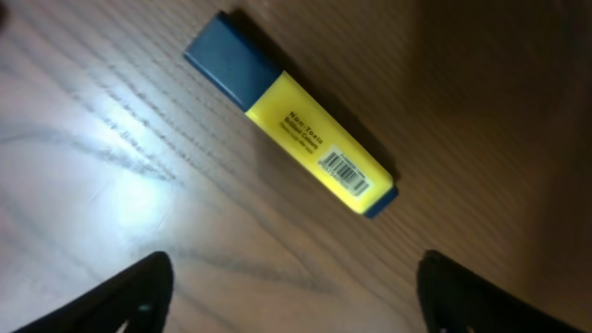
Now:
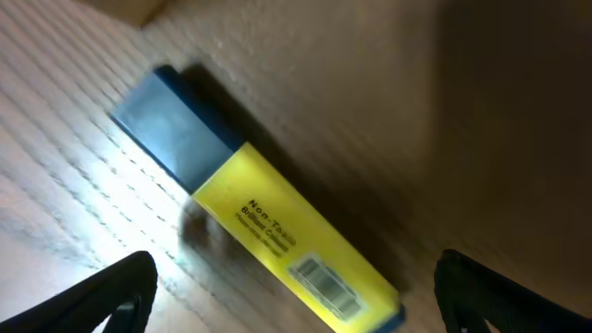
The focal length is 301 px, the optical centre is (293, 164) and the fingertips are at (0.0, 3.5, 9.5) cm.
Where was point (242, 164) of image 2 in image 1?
[283, 86]
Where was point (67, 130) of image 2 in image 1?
[135, 70]
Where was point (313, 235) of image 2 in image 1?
[334, 137]
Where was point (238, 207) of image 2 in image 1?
[282, 118]
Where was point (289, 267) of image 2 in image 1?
[318, 160]
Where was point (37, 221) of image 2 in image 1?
[117, 146]
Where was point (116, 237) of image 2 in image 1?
[180, 153]
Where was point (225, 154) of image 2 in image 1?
[270, 80]
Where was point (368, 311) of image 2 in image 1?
[373, 188]
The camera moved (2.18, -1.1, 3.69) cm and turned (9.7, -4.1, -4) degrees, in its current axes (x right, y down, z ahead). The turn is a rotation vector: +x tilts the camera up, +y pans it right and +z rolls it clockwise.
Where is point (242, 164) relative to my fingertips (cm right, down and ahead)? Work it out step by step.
In image 1: (283, 86)
Lens distortion: small
Without the rotation = (283, 86) rotated by (-9.7, 4.1, 4) degrees = (308, 139)
Shift in x = 308 - 242 = 66 px
Pixels from centre = 308 - 293 = 15 px
Depth = (focal length * move right - pixels from centre * move ahead) / shift = (301 * 2.18 - 15 * 3.69) / 66 = (656.18 - 55.35) / 66 = 600.83 / 66 = 9.1 cm
Right of the camera = (x - centre x) * depth / focal length = (242 - 293) * 9.1 / 301 = -1.5 cm
Down from the camera = (y - centre y) * depth / focal length = (164 - 164) * 9.1 / 301 = 0.0 cm
Offset = (right, down, depth) - fingertips = (-1.5, 0.0, 9.1) - (0.0, 3.5, 9.5) = (-1.5, -3.5, -0.4) cm
If I closed now, would that point be between the fingertips? no
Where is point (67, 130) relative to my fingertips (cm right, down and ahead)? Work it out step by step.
In image 1: (135, 70)
Lens distortion: small
Without the rotation = (135, 70) rotated by (-9.7, 4.1, 4) degrees = (172, 117)
Shift in x = 172 - 67 = 105 px
Pixels from centre = 172 - 293 = -121 px
Depth = (focal length * move right - pixels from centre * move ahead) / shift = (301 * 2.18 - (-121) * 3.69) / 105 = (656.18 - (-446.49)) / 105 = 1102.67 / 105 = 10.5 cm
Right of the camera = (x - centre x) * depth / focal length = (67 - 293) * 10.5 / 301 = -7.9 cm
Down from the camera = (y - centre y) * depth / focal length = (130 - 164) * 10.5 / 301 = -1.2 cm
Offset = (right, down, depth) - fingertips = (-7.9, -1.2, 10.5) - (0.0, 3.5, 9.5) = (-7.9, -4.7, 1.0) cm
If I closed now, would that point be between the fingertips? no
